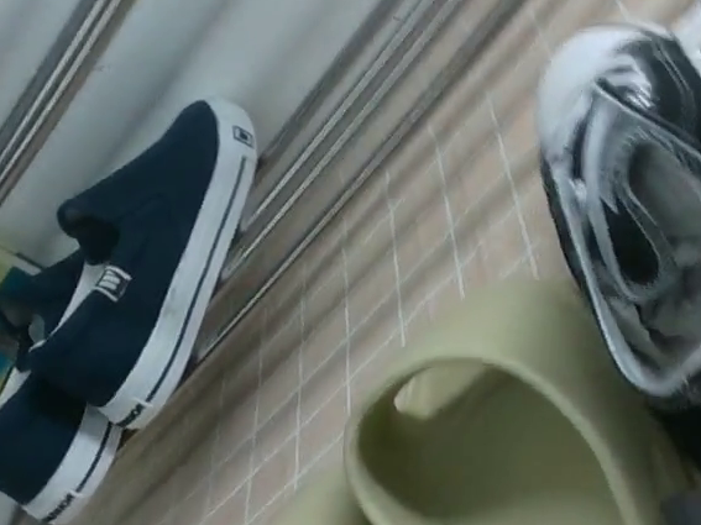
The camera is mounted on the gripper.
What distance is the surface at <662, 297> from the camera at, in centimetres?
Roughly 30.4 centimetres.
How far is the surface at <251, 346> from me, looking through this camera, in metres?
Roughly 0.751 metres.
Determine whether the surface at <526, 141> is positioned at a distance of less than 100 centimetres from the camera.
Yes.
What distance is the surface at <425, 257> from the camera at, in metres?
Roughly 0.603 metres.
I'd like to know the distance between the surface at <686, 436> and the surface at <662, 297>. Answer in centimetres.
Roughly 3.8 centimetres.
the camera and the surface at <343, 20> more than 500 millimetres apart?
Yes.
